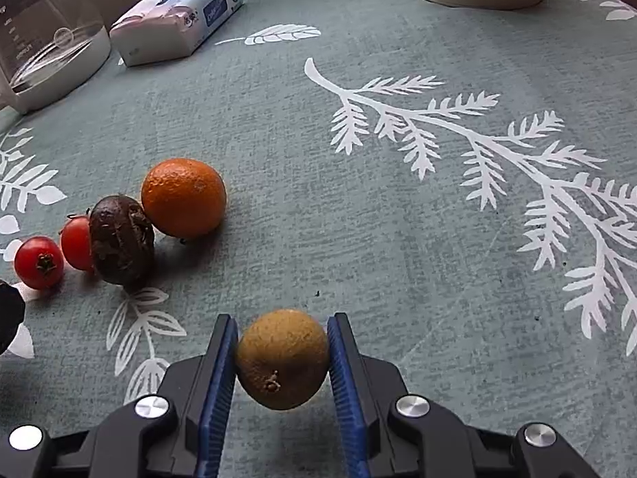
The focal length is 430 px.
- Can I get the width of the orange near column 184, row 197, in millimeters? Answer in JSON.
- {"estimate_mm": 39}
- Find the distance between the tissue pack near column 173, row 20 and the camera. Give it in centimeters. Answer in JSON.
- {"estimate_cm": 35}
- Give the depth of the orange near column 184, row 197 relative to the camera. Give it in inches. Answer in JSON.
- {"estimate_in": 7}
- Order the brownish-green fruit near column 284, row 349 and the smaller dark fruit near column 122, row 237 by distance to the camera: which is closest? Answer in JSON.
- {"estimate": "brownish-green fruit"}
